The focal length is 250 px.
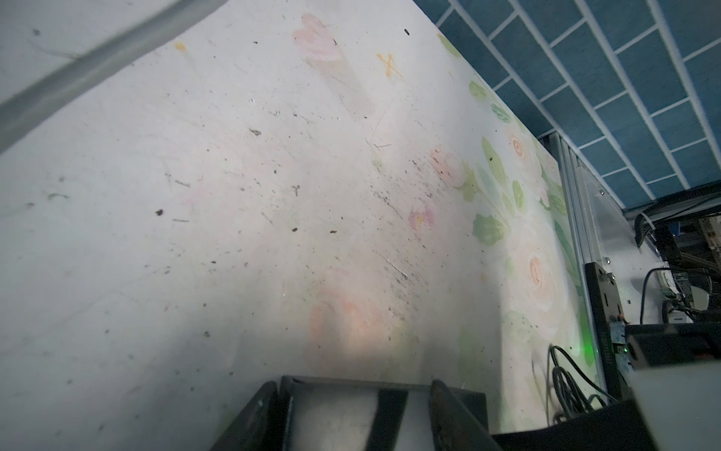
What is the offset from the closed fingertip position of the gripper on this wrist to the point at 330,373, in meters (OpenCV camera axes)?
(-0.008, 0.002, 0.018)

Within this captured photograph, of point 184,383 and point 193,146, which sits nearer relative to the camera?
point 184,383

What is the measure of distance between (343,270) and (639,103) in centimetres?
52.2

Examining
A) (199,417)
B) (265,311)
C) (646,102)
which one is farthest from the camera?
(646,102)

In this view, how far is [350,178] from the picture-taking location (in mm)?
150

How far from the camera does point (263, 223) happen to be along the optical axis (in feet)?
0.377

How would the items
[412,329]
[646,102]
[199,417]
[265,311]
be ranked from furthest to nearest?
[646,102] > [412,329] > [265,311] > [199,417]

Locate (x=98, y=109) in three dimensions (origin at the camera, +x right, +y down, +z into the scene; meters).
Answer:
(-0.094, -0.048, 0.094)

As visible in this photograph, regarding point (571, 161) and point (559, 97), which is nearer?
point (559, 97)

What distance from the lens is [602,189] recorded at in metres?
0.480

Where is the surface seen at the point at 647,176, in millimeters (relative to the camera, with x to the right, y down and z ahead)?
(535, -118, 454)

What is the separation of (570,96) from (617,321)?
0.988ft

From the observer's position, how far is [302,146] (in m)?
0.137

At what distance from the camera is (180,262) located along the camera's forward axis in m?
0.094

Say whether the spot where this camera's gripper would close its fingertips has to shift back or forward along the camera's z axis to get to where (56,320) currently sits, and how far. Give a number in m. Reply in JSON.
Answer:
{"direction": "back", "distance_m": 0.020}

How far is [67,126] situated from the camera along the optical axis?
0.088m

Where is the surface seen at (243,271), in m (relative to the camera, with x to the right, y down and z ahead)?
(-0.045, 0.010, 0.105)

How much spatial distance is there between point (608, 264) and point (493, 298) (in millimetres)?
311

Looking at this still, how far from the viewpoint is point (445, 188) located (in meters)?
0.200

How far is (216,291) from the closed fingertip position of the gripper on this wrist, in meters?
0.062

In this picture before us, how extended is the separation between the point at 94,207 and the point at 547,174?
43.9cm

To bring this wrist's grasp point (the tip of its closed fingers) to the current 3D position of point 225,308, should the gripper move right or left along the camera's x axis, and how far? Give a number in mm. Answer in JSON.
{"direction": "left", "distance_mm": 48}

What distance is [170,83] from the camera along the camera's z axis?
11.0 centimetres

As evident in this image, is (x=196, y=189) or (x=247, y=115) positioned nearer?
(x=196, y=189)

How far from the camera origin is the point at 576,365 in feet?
0.797

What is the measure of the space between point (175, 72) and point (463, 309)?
202mm

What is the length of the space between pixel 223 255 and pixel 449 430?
0.097 metres
